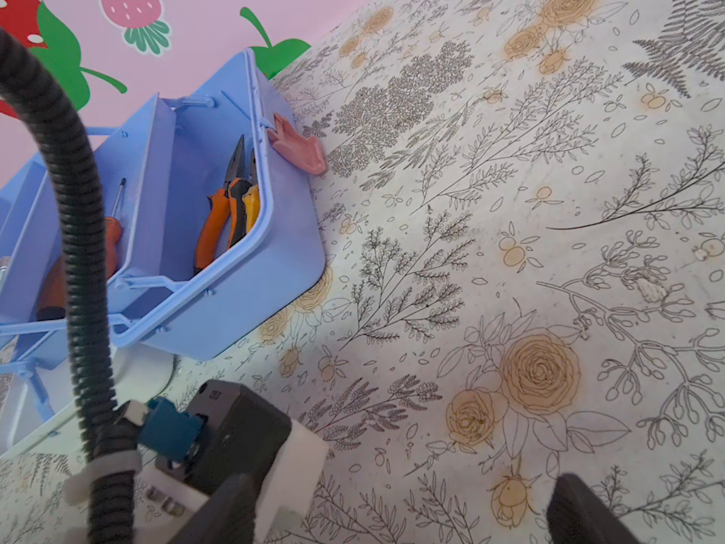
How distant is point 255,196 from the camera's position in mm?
397

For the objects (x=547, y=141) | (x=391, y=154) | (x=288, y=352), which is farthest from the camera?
(x=391, y=154)

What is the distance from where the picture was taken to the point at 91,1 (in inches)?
20.19

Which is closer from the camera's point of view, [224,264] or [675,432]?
[675,432]

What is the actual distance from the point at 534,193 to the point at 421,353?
0.378 ft

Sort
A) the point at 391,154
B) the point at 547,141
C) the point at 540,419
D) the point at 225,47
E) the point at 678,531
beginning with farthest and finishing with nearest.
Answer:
the point at 225,47, the point at 391,154, the point at 547,141, the point at 540,419, the point at 678,531

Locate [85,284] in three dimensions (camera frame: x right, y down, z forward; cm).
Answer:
(-7.1, 0.3, 11.7)

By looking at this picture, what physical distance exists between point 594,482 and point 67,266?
0.662ft

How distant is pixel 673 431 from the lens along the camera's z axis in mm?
164

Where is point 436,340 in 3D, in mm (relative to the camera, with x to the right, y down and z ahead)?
(45, 38, 248)

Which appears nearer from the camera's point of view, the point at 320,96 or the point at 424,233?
the point at 424,233

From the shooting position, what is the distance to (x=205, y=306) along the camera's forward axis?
311 mm

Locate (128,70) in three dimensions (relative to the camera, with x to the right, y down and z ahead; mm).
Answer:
(-297, -244, 572)

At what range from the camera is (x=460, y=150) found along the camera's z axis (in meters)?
0.30

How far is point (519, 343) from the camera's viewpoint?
0.714ft

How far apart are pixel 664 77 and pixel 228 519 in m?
0.30

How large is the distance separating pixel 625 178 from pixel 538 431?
0.14 metres

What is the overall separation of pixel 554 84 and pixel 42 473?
55.2cm

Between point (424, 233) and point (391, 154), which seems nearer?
point (424, 233)

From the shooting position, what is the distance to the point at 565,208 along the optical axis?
0.23 meters

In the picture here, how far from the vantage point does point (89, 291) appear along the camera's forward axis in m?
0.12

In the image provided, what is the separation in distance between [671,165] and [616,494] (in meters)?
0.16

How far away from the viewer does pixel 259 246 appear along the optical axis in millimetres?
284
